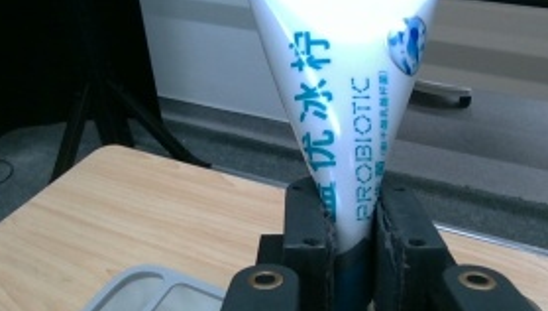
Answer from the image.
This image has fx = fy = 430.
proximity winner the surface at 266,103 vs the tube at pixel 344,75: the tube at pixel 344,75
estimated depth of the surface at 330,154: 0.09m
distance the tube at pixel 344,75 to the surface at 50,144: 1.81m
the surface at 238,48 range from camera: 1.52m
